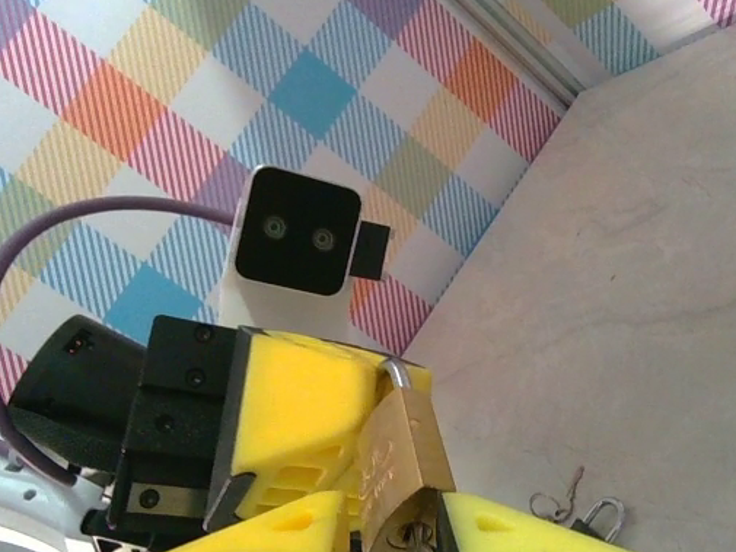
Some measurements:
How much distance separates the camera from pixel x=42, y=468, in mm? Estimated at 263 millimetres.
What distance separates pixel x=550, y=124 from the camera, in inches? Roughly 34.1 inches.
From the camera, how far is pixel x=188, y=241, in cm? 73.6 centimetres.
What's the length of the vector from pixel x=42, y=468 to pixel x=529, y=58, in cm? Straight line: 79.1 centimetres.
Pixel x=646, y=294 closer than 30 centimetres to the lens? Nope
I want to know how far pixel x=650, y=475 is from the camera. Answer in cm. Somewhere near 32.4 centimetres.
